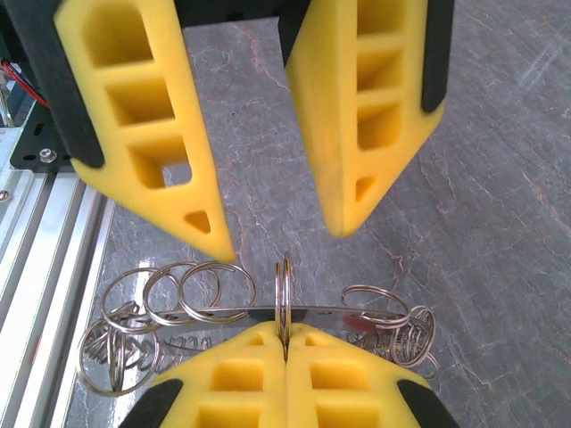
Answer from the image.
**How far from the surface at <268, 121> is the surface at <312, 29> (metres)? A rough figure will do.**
Approximately 0.28 metres

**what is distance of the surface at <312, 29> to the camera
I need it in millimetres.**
Approximately 85 millimetres

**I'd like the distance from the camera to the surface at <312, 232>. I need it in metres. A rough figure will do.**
Approximately 0.30 metres

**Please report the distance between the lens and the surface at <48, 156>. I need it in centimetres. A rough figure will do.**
Approximately 31 centimetres

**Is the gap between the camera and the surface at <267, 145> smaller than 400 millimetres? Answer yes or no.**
Yes

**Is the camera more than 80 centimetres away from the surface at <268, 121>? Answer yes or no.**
No

